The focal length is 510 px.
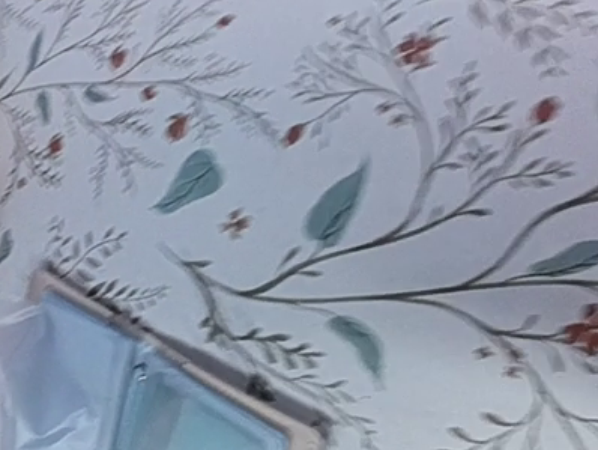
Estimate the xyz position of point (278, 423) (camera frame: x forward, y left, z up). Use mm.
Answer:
(168, 8, -68)

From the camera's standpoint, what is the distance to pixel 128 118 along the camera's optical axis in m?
0.21

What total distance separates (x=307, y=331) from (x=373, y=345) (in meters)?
0.02

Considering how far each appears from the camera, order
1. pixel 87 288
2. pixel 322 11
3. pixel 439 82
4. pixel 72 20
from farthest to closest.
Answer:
pixel 72 20 → pixel 87 288 → pixel 322 11 → pixel 439 82

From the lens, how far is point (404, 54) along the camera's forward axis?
0.537 ft

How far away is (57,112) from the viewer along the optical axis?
23.3 cm

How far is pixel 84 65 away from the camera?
229mm

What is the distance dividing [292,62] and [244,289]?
83 millimetres

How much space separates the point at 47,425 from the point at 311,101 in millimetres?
193

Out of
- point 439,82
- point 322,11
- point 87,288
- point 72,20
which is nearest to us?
point 439,82

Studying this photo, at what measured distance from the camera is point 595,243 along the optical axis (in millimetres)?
133

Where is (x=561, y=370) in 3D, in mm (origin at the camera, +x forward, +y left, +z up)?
(133, -77, -42)

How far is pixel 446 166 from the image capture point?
15.5cm

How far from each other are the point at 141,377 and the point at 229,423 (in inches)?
1.74

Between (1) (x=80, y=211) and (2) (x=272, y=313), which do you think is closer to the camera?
(2) (x=272, y=313)

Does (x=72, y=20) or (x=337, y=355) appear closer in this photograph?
(x=337, y=355)

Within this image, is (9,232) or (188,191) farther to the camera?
(9,232)

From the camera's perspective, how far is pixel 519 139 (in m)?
0.15

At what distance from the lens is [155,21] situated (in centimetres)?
21.2

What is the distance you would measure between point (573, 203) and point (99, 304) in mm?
186

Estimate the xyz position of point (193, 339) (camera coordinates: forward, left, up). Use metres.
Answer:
(0.186, 0.040, -0.042)

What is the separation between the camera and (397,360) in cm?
15.4

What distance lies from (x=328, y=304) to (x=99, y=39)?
6.67 inches
